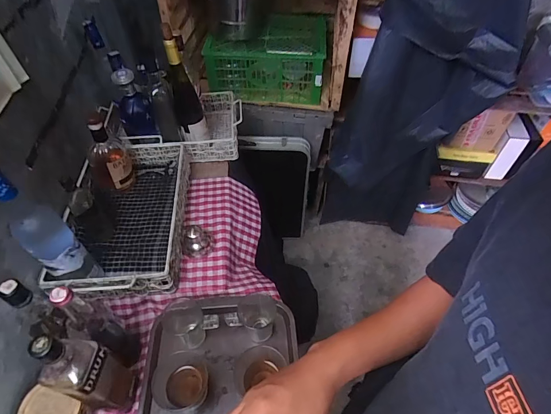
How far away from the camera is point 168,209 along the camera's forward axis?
0.884 metres

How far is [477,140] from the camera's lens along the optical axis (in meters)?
1.286

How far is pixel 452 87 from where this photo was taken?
1140 millimetres

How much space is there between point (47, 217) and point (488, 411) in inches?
27.22

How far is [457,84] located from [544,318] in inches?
45.26

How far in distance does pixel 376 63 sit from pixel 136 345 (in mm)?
1011

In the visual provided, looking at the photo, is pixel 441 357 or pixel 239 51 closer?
pixel 441 357

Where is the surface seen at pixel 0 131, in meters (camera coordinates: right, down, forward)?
(-0.488, -0.133, 0.601)

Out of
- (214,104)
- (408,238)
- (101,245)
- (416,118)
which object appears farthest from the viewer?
(408,238)

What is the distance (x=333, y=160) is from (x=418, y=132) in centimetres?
32.6

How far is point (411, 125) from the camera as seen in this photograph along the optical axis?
48.26 inches

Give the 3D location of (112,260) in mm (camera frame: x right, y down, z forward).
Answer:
(-374, 123, 777)

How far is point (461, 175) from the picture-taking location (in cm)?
141.8

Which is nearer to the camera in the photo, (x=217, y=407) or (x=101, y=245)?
(x=217, y=407)

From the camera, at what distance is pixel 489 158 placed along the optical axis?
1338mm

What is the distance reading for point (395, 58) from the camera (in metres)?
1.043

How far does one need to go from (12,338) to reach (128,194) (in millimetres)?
424

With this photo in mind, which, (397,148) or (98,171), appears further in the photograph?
(397,148)

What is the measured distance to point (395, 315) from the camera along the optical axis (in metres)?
0.404

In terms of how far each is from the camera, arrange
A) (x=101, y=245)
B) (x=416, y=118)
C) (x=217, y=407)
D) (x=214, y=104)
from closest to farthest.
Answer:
(x=217, y=407) → (x=101, y=245) → (x=214, y=104) → (x=416, y=118)

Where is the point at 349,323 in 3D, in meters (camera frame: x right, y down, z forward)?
(0.318, 0.497, 1.449)

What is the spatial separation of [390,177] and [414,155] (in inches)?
5.06

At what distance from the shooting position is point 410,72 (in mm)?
1094
